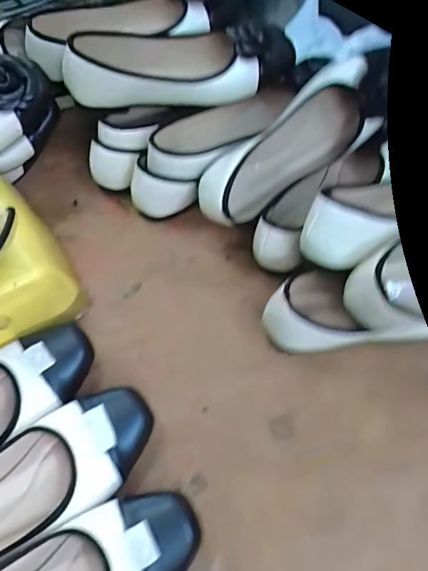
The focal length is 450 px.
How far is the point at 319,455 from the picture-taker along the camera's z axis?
37.2 centimetres

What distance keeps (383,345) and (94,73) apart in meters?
0.378

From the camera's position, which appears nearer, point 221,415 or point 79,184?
point 221,415

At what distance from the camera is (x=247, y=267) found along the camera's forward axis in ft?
1.542

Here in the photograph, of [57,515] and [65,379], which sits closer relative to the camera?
[57,515]

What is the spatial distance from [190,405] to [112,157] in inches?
10.59

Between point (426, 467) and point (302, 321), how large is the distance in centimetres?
15.6

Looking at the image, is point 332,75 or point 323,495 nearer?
point 323,495

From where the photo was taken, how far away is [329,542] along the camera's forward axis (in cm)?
34.5

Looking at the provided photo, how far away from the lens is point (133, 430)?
36.8 centimetres

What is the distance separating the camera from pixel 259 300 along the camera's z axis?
1.454ft

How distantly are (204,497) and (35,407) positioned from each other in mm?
158

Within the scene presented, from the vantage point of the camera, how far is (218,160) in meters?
0.442

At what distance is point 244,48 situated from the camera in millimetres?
458

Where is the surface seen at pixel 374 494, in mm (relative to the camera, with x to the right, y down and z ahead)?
(129, 169, 360)

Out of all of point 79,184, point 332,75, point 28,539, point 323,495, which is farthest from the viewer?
point 79,184

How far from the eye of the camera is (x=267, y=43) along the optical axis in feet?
1.515

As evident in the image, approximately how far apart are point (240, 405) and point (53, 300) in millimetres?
194

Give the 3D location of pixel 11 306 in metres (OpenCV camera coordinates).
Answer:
(-0.174, 0.018, 0.383)

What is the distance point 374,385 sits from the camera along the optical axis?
1.307 feet

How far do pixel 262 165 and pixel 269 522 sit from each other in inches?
12.84

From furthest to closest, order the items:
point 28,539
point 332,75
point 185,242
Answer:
point 185,242 > point 332,75 > point 28,539

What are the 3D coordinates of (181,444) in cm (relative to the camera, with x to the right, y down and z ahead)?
(-2.8, 13.6, 38.3)
